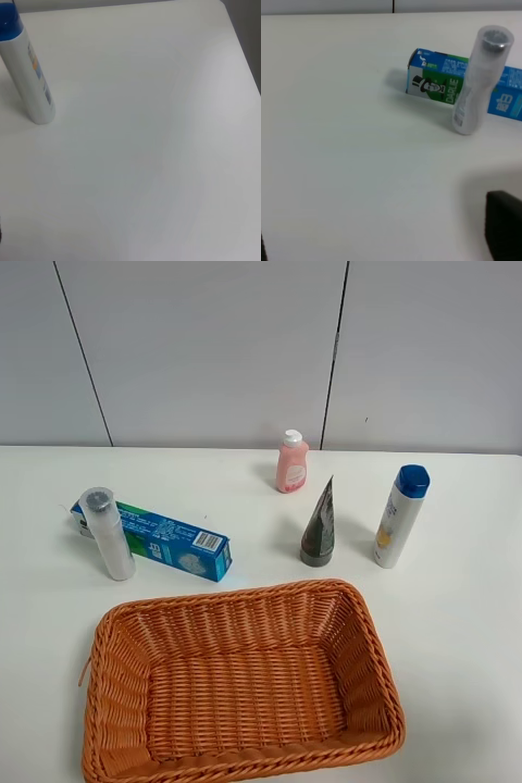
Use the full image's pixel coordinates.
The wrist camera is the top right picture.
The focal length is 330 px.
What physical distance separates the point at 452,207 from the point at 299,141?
0.640 ft

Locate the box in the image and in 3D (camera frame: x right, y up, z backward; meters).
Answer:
(442, 84), at (0.064, 0.059, -0.421)

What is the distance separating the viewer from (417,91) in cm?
44.5

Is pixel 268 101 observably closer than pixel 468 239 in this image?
No

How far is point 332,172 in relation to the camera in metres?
0.371

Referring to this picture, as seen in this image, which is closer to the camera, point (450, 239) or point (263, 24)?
point (450, 239)

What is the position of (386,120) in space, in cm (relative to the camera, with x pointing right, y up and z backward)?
(-0.7, 1.3, -43.2)

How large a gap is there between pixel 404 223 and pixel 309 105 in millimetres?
210

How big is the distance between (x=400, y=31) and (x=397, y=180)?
30.5 cm

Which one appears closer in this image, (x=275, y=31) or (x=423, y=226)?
(x=423, y=226)

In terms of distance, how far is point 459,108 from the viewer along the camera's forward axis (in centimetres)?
39.1

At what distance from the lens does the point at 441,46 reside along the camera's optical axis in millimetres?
545

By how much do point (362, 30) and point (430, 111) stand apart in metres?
0.219

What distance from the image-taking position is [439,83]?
42.2 cm

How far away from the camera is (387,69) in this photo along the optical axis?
0.503 metres

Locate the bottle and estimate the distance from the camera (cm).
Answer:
(477,82), 34.8 cm

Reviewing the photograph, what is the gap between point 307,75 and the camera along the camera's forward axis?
19.11 inches

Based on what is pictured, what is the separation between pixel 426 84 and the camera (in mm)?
430

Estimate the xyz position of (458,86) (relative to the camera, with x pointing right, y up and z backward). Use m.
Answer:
(0.083, 0.055, -0.415)
